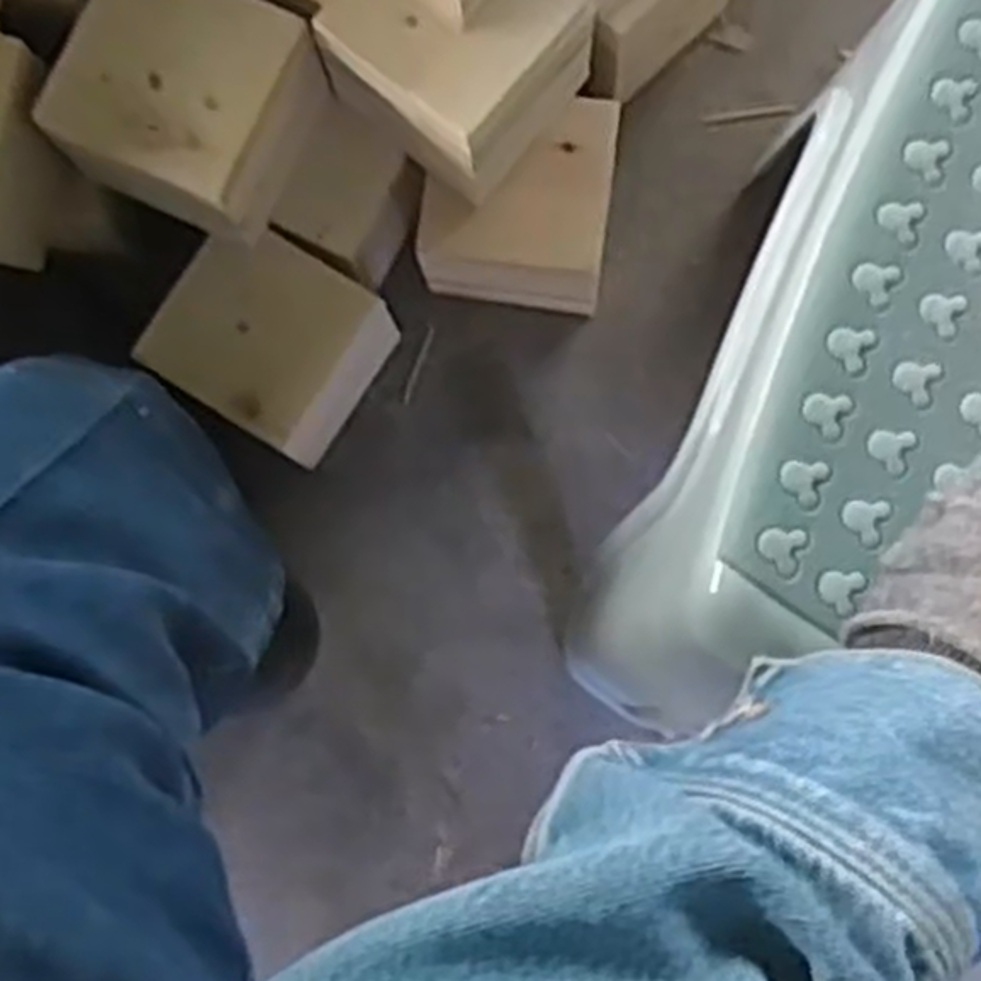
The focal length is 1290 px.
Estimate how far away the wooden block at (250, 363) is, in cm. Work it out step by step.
Endpoints: (178, 278), (363, 395)
Real span ≈ 11.8 cm
Apparent span = √((363 − 178)² + (395 − 278)²) = 219 px
Depth = focal length × real span / apparent span = 1290 × 11.8 / 219 = 69.5 cm
